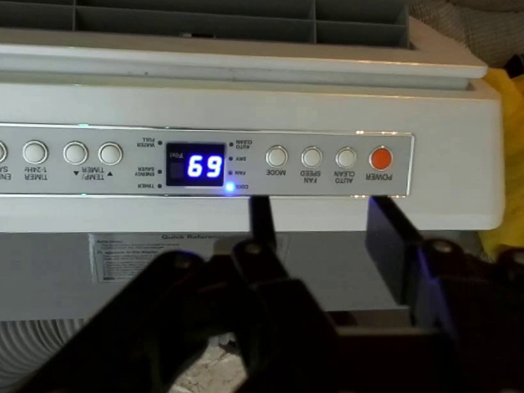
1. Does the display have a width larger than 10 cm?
No.
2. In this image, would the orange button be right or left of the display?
right
